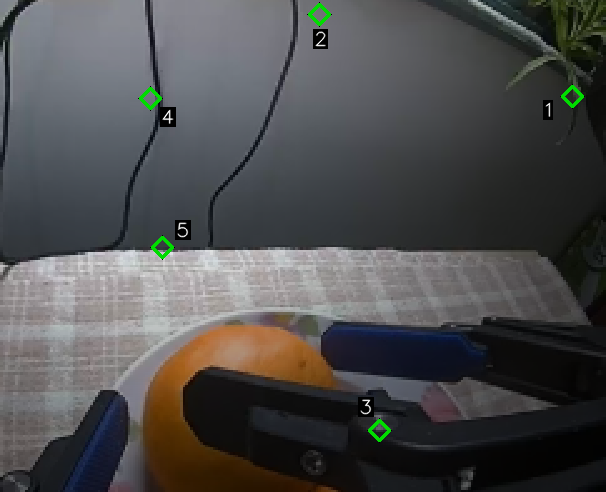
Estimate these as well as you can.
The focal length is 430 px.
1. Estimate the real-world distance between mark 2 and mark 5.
26.7 cm
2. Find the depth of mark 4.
30.7 cm
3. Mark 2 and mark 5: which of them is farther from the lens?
mark 5
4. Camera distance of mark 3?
6.3 cm
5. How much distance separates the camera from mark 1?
27.5 cm
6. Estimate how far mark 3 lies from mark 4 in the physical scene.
31.2 cm
